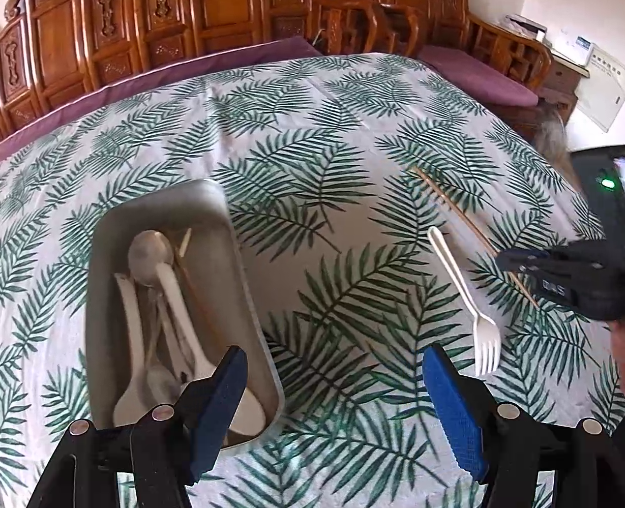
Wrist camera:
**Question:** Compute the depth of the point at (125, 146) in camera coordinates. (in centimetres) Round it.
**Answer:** 39 cm

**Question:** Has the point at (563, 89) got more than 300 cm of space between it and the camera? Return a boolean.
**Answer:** false

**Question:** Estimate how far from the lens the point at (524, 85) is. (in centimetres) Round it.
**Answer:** 99 cm

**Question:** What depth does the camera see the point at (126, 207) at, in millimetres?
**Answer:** 242 mm

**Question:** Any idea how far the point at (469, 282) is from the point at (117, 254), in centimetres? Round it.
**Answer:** 33 cm

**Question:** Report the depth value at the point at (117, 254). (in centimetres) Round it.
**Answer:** 25 cm

